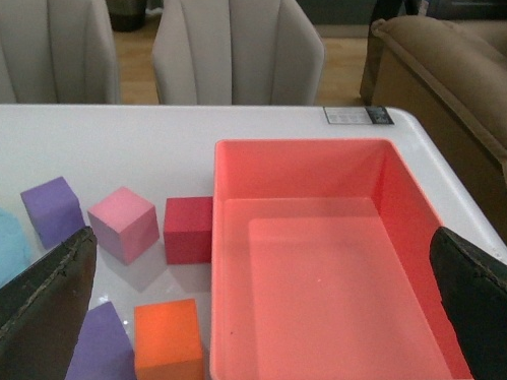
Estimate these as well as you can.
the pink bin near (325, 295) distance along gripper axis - 26.0 centimetres
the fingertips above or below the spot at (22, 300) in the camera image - above
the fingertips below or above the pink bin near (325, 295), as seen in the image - above
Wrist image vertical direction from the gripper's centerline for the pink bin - down
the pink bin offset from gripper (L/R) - 10.8 centimetres to the right
